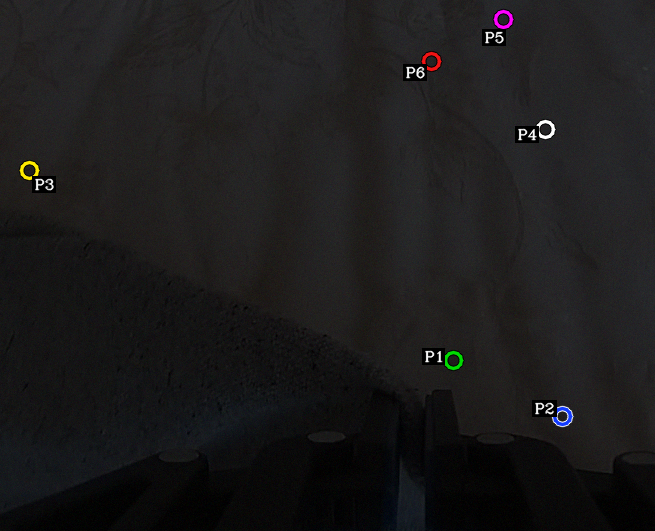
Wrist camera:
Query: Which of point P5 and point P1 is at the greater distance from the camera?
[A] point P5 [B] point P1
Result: [A]
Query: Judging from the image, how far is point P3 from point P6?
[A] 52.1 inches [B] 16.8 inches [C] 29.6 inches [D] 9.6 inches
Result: [D]
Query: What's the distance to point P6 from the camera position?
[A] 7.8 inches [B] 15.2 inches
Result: [B]
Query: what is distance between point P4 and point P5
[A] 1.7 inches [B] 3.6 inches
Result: [B]
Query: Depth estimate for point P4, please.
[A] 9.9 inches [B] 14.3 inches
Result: [B]
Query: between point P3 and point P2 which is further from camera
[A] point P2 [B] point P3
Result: [B]
